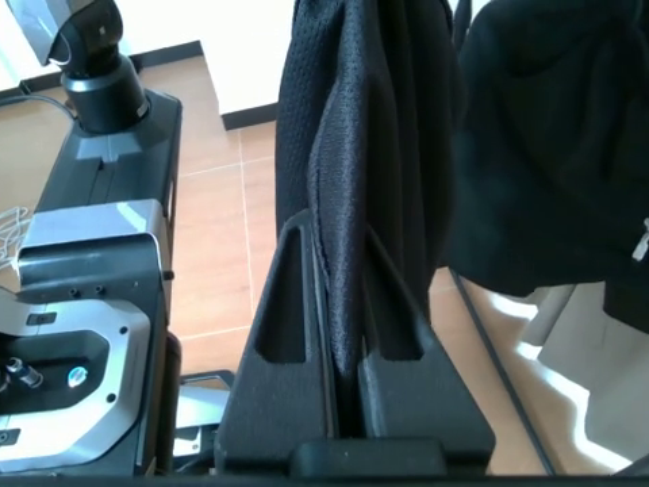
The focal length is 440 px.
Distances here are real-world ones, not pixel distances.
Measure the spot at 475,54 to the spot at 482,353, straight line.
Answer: approximately 0.99 meters
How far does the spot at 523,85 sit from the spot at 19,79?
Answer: approximately 2.69 meters
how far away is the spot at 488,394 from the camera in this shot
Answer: approximately 1.19 meters
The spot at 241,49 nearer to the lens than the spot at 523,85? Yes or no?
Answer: no
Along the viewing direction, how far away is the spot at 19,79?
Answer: approximately 2.24 meters
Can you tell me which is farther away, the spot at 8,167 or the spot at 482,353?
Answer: the spot at 8,167
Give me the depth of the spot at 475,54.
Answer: approximately 0.46 meters
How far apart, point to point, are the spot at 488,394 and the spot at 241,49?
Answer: approximately 1.56 meters
